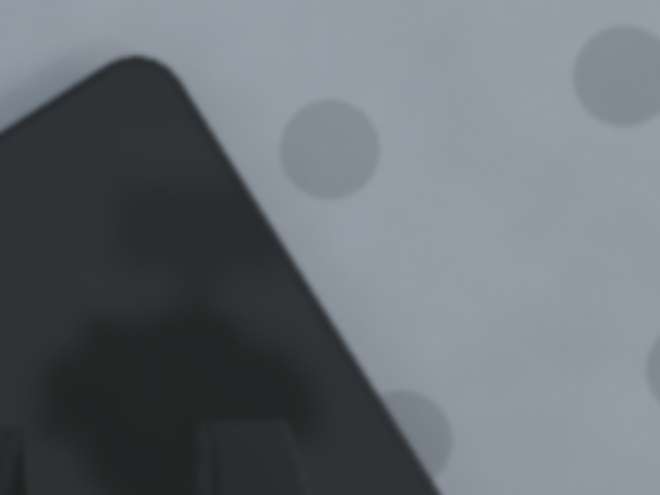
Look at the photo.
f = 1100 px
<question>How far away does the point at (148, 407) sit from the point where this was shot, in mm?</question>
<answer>207</answer>
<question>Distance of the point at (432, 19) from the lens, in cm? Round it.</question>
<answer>22</answer>
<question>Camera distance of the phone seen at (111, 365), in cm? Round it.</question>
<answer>21</answer>
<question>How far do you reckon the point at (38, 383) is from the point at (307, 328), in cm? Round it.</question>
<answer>5</answer>
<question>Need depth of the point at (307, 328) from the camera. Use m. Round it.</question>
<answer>0.21</answer>
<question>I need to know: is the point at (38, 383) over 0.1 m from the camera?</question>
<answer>Yes.</answer>
